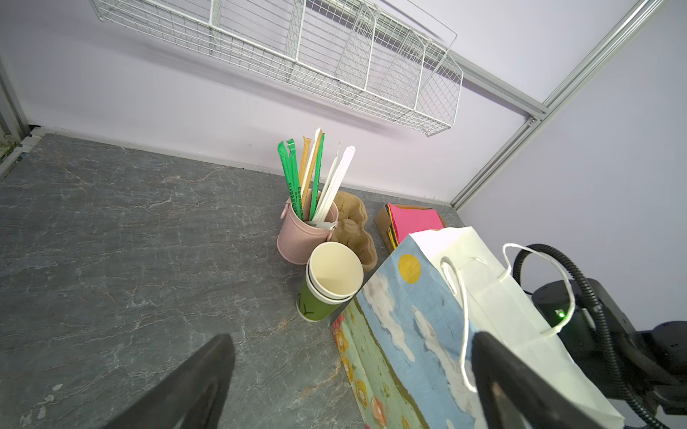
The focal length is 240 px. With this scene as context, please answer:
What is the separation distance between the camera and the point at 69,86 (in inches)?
17.20

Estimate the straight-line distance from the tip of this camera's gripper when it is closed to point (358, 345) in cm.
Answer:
31.2

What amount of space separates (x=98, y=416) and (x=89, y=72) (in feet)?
1.668

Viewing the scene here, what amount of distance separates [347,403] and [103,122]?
678 mm

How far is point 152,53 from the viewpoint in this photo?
1.428ft

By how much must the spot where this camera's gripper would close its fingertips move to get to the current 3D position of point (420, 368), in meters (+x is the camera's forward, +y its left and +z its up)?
(0.180, -0.083, -0.115)

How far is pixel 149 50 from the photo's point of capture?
0.431 m

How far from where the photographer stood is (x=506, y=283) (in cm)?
30.5

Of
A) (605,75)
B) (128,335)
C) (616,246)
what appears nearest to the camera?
(128,335)

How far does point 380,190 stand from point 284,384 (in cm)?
60.8

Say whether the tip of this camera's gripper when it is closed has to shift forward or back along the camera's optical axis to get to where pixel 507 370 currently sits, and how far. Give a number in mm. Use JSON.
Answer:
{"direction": "back", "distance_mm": 22}

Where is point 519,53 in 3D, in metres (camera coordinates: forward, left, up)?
(0.598, -0.426, 0.368)

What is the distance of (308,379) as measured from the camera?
37.3 cm

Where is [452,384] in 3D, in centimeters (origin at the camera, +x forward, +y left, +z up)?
(24.1, -10.5, -16.2)

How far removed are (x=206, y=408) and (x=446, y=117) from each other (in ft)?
2.484

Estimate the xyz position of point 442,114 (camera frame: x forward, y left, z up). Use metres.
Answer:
(0.670, -0.261, 0.252)

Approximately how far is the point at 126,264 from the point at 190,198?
15.4 cm

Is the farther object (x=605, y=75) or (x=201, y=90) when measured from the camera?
(x=605, y=75)

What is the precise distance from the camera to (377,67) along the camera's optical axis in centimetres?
53.8

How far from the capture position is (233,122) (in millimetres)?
555

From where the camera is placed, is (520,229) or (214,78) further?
(520,229)

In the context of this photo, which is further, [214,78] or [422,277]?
[214,78]

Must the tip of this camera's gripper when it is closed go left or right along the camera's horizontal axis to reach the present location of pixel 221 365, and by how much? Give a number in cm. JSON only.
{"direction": "left", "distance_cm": 4.6}

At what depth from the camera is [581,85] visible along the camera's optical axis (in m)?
0.674

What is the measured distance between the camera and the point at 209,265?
1.373 feet

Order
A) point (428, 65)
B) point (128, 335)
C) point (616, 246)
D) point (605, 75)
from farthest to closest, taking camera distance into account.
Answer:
point (605, 75) > point (616, 246) > point (428, 65) > point (128, 335)

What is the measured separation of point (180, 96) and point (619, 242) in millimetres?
1055
